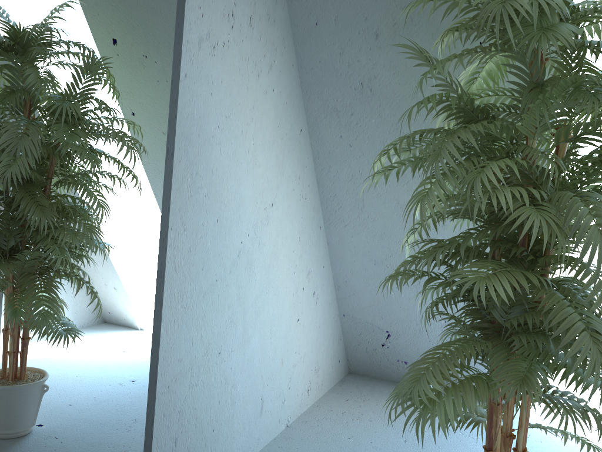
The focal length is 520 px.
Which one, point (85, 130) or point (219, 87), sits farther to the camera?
point (219, 87)

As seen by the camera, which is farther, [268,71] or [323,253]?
[323,253]

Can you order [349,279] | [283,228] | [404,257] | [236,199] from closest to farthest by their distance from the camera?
[236,199] < [283,228] < [404,257] < [349,279]

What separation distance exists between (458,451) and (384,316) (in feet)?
2.94

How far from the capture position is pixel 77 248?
1336 mm

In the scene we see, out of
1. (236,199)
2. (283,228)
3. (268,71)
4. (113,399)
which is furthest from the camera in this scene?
(283,228)

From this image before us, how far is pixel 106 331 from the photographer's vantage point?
1.46m

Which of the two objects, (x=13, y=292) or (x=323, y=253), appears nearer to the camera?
(x=13, y=292)

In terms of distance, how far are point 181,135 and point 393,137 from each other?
117 cm

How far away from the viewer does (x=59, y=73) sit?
48.6 inches

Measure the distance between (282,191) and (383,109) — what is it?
0.61 metres

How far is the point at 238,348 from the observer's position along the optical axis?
2164 mm

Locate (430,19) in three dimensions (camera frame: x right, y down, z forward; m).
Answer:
(0.52, -0.83, 2.11)

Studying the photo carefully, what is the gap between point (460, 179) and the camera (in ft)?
6.09

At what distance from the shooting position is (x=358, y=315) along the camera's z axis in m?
3.35

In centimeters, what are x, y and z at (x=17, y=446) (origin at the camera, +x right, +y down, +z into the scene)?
(-66, 52, 122)

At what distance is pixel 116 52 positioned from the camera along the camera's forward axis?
140cm

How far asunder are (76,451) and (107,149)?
811mm

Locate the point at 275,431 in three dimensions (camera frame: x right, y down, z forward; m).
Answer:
(-0.13, 1.03, 2.60)

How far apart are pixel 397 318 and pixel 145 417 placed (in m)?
1.92

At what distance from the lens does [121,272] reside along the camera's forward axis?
150 centimetres

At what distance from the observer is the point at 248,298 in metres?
2.20

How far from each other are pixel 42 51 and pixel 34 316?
2.02 ft
